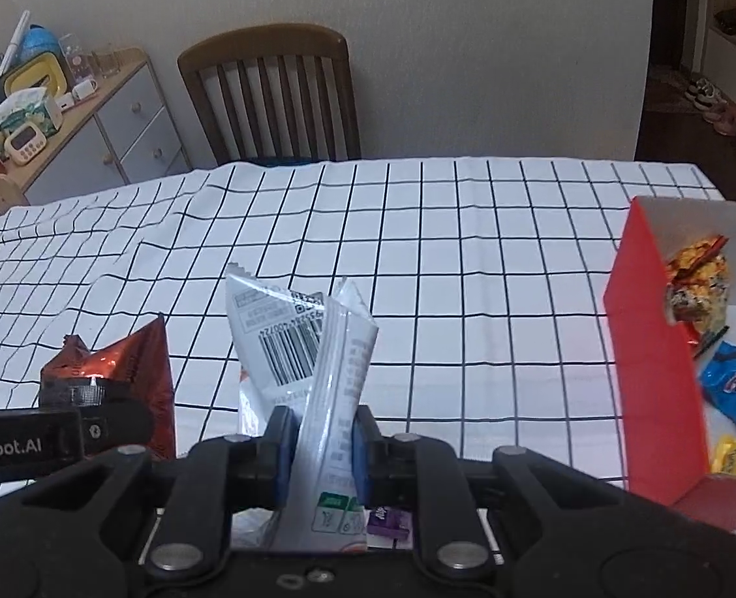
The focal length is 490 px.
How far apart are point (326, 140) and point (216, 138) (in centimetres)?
28.4

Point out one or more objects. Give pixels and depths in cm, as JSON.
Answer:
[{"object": "sideboard", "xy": [97, 120], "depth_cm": 78.3}, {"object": "wooden chair", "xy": [273, 94], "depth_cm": 102.1}, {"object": "barcode", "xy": [306, 355], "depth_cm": 12.7}]

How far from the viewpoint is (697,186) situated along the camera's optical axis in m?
0.425

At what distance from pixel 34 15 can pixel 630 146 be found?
1.544 m

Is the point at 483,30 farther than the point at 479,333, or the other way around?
the point at 483,30

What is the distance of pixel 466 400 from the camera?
30.9 centimetres

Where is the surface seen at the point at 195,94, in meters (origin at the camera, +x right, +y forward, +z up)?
(-0.392, 1.007, 0.477)

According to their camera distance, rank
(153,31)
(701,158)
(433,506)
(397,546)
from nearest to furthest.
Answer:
1. (433,506)
2. (397,546)
3. (153,31)
4. (701,158)

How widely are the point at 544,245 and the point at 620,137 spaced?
919mm

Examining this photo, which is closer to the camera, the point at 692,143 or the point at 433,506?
the point at 433,506

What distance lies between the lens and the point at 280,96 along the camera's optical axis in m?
1.021

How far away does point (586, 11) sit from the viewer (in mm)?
852

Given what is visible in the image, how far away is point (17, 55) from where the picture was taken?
76.4cm

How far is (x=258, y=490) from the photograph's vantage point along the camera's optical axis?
90 mm

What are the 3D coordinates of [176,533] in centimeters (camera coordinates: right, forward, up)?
(-2.6, 5.9, -3.3)

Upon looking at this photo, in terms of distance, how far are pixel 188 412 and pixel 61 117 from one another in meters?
0.753

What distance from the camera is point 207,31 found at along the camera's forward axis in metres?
0.928

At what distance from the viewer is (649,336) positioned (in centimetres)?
24.8
